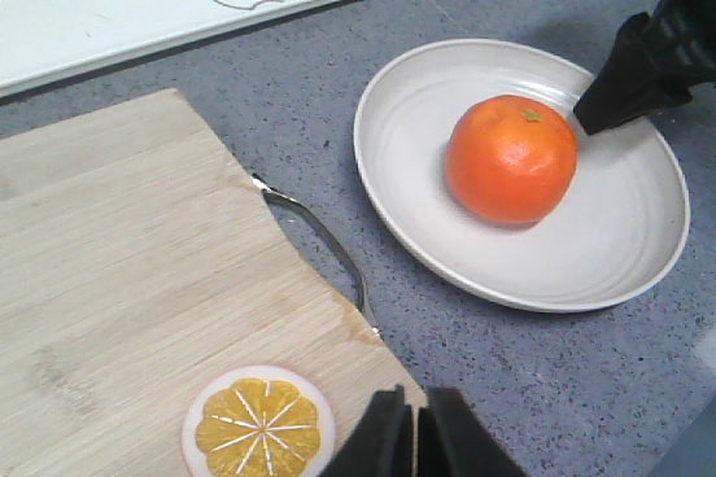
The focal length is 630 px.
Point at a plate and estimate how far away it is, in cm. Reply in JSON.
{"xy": [615, 233], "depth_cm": 38.3}
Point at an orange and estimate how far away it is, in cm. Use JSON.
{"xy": [511, 148], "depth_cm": 32.3}
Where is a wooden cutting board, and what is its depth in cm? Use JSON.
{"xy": [153, 278], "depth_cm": 28.1}
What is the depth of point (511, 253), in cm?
35.9
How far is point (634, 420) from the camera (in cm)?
31.8
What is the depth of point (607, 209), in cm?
39.5
